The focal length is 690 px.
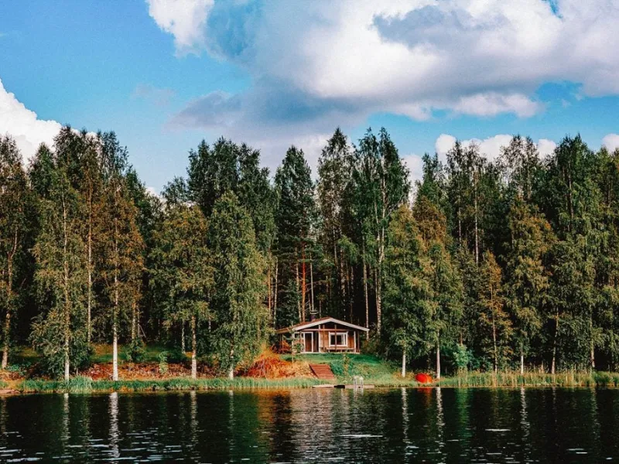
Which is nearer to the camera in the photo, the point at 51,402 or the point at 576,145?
the point at 51,402

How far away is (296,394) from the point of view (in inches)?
2082

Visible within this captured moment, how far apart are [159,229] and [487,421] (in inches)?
1898

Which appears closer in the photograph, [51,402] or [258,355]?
[51,402]

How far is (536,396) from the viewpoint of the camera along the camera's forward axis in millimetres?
49656

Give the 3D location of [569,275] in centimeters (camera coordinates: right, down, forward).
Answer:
(2544, 428, 6744)

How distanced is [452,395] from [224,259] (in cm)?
2482

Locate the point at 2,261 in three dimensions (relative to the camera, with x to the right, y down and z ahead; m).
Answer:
(-27.90, 2.64, 62.56)

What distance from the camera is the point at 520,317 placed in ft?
220

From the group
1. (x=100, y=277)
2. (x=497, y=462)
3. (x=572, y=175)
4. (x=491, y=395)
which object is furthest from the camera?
(x=572, y=175)

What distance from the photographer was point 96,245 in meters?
63.6

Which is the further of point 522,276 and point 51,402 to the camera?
point 522,276

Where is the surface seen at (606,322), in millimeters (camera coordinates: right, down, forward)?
(29030, 8819, 67312)

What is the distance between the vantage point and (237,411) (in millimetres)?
40125

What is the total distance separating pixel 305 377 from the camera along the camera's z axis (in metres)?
64.7

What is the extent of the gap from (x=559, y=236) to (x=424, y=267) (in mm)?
16677

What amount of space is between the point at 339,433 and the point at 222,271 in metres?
36.9

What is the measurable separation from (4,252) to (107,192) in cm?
1075

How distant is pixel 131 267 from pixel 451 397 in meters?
30.7

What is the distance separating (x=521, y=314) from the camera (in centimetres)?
6694

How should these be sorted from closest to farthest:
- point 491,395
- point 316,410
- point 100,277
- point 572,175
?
point 316,410
point 491,395
point 100,277
point 572,175

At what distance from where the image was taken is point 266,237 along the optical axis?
75.4 metres

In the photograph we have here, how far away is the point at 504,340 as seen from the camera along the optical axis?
221ft
